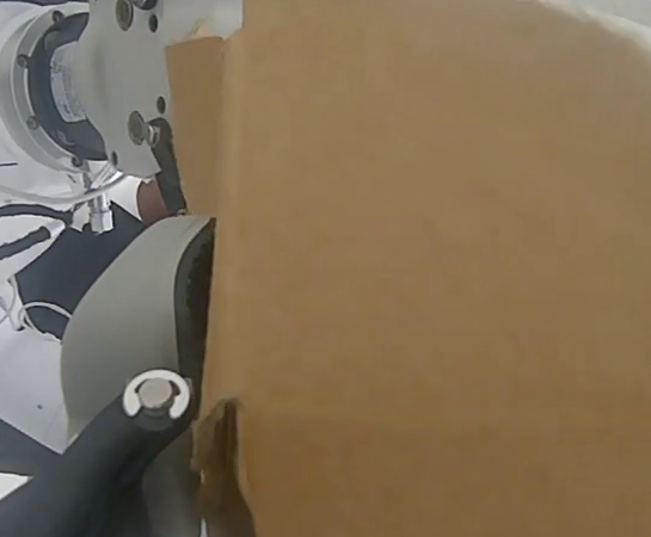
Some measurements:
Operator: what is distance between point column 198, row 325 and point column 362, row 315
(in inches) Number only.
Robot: 1.4
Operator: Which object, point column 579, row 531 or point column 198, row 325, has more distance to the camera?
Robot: point column 198, row 325
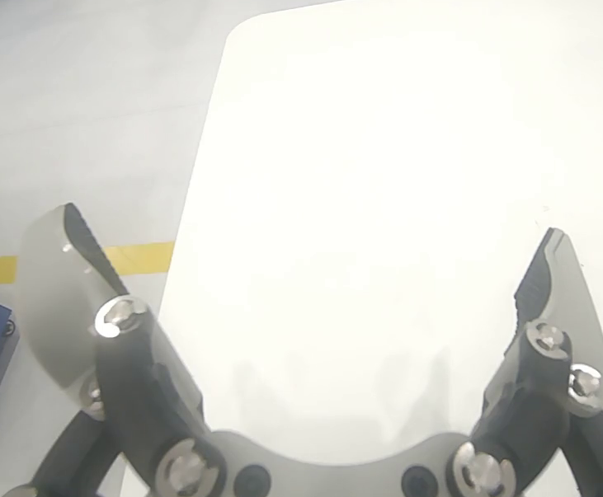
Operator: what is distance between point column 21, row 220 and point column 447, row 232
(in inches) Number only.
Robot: 65.5
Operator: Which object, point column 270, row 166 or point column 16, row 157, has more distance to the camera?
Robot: point column 16, row 157
